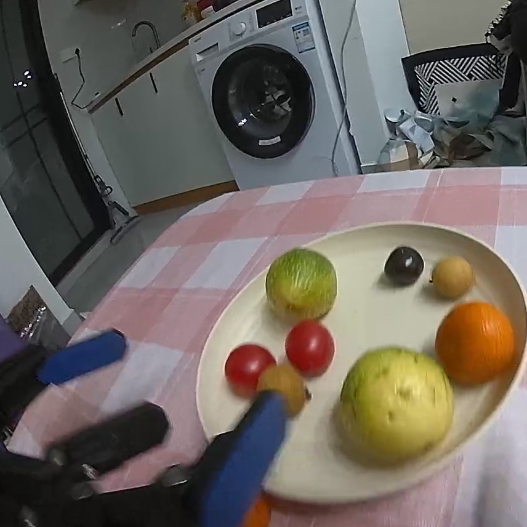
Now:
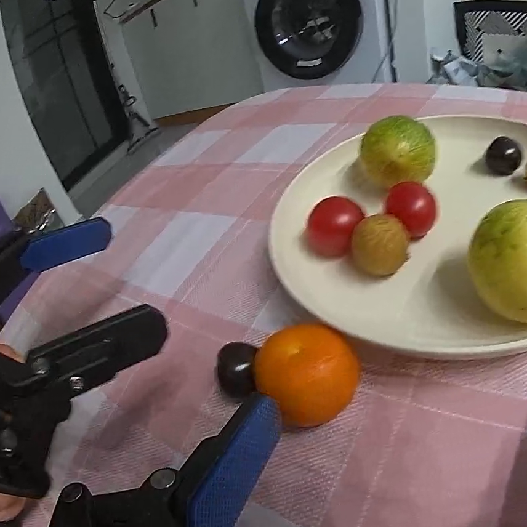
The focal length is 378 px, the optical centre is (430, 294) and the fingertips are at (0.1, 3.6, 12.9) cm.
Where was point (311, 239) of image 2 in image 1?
[230, 384]
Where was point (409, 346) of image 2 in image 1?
[298, 495]
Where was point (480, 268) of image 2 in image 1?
[348, 422]
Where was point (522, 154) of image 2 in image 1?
[423, 261]
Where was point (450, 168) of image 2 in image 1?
[355, 288]
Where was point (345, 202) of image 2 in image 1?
[253, 348]
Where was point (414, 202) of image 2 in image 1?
[309, 343]
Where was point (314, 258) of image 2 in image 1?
[236, 400]
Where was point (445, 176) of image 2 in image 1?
[350, 298]
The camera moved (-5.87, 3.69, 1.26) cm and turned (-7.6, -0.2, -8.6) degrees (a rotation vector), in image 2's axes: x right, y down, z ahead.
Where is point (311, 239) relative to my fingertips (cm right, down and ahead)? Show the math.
Same point in image 1: (230, 384)
Lens distortion: too large to triangulate
Depth by eye ≈ 18.4 cm
Right of the camera ≈ -6.0 cm
Down from the camera ≈ -2.8 cm
From the fingertips = (right, down, depth) - fingertips = (-6.0, -2.8, 18.4) - (0.1, 3.6, 12.9) = (-6.1, -6.4, 5.5) cm
Would closing now pinch that exact spot? no
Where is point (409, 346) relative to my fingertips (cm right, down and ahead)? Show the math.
Same point in image 1: (298, 495)
Lens distortion: too large to triangulate
Depth by eye ≈ 13.3 cm
Right of the camera = (x - centre x) * depth / focal length = (409 - 430) * 13.3 / 378 = -0.7 cm
Down from the camera = (y - centre y) * depth / focal length = (346 - 294) * 13.3 / 378 = 1.8 cm
From the fingertips = (right, down, depth) - fingertips = (-0.7, 1.8, 13.3) - (0.1, 3.6, 12.9) = (-0.8, -1.8, 0.4) cm
Would closing now pinch that exact spot? maybe
